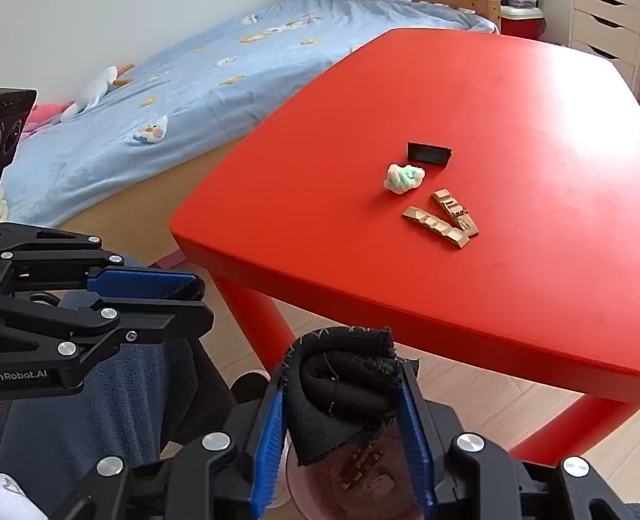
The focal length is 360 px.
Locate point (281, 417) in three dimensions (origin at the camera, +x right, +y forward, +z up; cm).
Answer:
(-1.2, 9.6, -4.5)

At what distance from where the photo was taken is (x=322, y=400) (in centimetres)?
10.2

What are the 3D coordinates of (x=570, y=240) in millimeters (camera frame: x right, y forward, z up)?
(199, 238, 20)

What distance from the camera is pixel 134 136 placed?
2.290 feet

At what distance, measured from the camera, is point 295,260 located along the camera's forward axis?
0.286m

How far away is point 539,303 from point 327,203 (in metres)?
0.197

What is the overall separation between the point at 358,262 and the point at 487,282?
0.316ft

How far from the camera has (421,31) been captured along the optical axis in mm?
672

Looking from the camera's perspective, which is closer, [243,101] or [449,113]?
[449,113]

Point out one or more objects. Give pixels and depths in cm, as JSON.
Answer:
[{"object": "wadded black cloth", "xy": [340, 387], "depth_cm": 10.3}, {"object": "pink bin", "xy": [358, 510], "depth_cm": 49.7}]

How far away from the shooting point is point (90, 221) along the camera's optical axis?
0.705 m

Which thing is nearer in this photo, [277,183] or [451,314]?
[451,314]

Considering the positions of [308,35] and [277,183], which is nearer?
[277,183]

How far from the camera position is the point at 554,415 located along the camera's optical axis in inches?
21.20

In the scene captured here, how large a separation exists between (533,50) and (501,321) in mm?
640

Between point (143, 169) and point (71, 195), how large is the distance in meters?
0.182

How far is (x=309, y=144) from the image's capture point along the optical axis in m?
0.401

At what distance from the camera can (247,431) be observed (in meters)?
0.084
